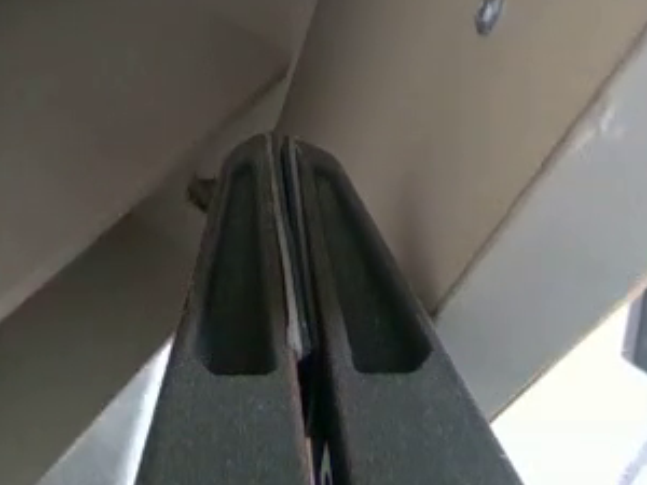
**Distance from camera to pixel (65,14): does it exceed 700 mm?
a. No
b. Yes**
a

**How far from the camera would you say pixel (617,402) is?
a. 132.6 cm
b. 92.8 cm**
b

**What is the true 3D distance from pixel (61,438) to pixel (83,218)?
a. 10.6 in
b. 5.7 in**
a

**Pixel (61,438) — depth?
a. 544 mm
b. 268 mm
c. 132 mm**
a

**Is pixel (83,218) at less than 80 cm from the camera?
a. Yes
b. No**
a

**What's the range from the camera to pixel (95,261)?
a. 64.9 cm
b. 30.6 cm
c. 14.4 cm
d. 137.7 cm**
a

